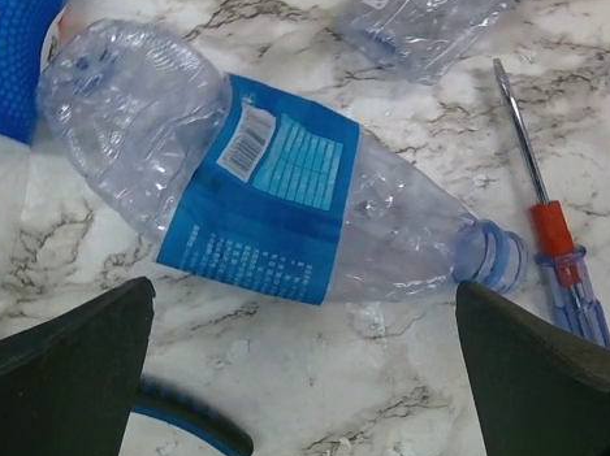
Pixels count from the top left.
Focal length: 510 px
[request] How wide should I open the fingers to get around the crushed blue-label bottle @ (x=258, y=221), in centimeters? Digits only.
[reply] 5.9
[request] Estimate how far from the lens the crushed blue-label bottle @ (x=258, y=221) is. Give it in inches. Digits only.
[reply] 7.6
